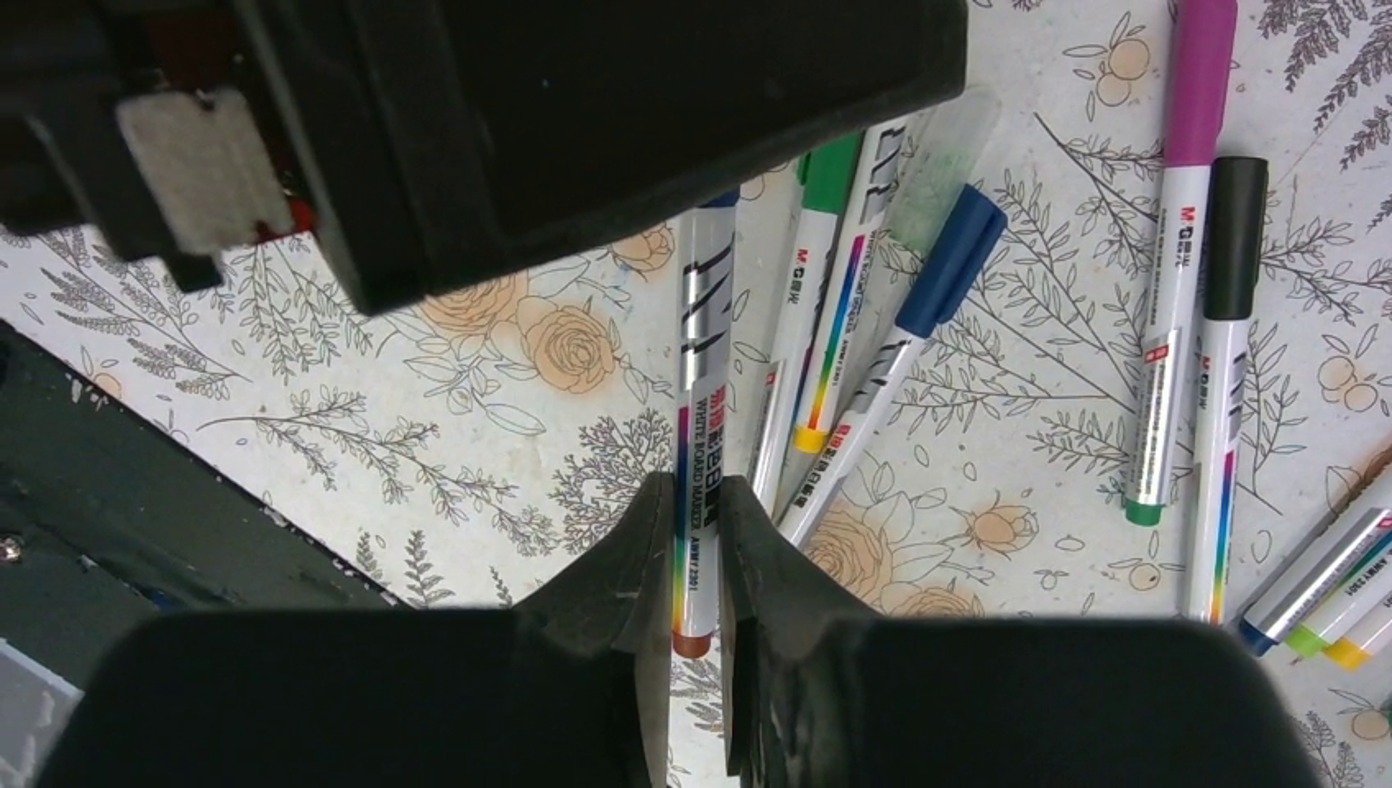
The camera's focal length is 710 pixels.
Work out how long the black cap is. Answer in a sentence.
My estimate is 4.0cm.
